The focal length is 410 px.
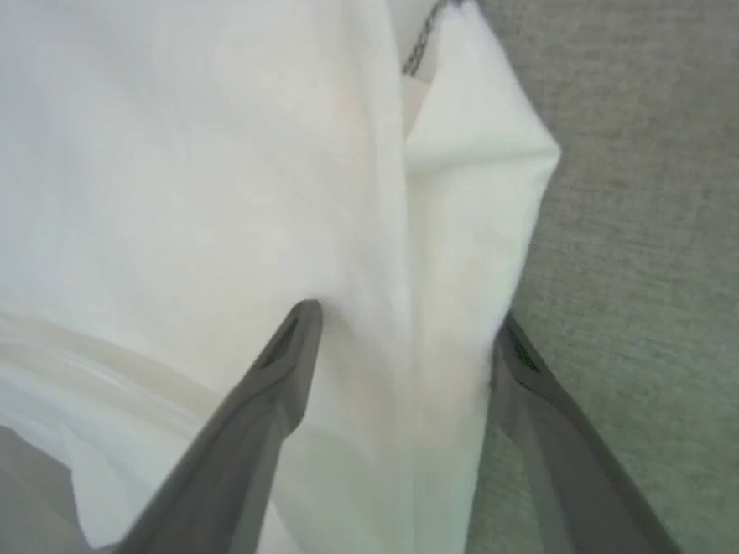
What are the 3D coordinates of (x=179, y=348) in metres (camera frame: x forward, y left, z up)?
(0.150, 0.068, -0.026)

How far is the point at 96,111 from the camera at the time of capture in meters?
0.155

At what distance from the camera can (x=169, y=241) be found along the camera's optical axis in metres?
0.150

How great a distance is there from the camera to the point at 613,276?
0.280 feet

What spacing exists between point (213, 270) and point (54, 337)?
9.4 cm

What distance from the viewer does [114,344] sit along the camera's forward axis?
166 mm

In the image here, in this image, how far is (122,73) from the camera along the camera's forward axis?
0.486ft

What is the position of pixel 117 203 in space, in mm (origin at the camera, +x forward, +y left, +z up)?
(157, 95, 28)

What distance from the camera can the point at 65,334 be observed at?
0.581 ft

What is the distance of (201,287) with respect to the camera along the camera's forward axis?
14.6cm

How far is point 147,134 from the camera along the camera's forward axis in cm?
15.0

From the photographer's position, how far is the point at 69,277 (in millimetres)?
173

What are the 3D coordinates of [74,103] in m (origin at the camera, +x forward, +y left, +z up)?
(0.156, 0.112, 0.066)
